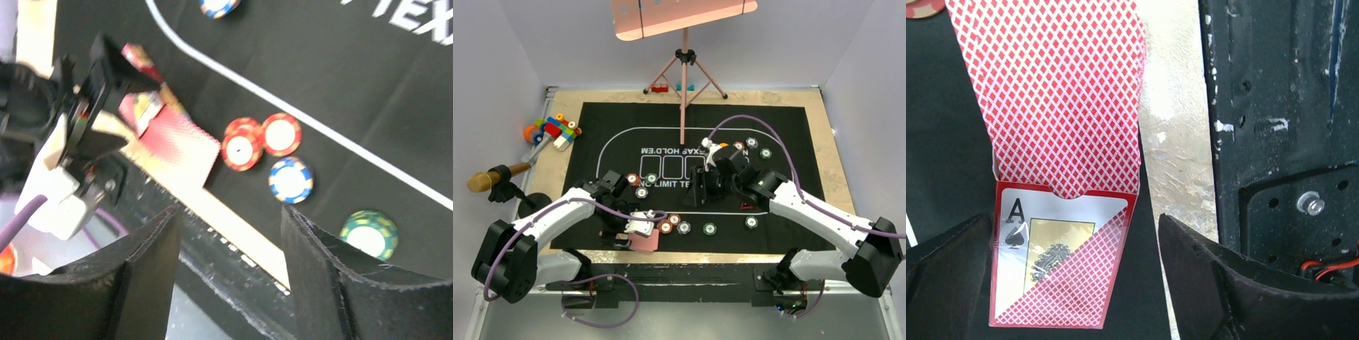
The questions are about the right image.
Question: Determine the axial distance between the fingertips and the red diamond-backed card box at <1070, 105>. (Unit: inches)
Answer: 1.0

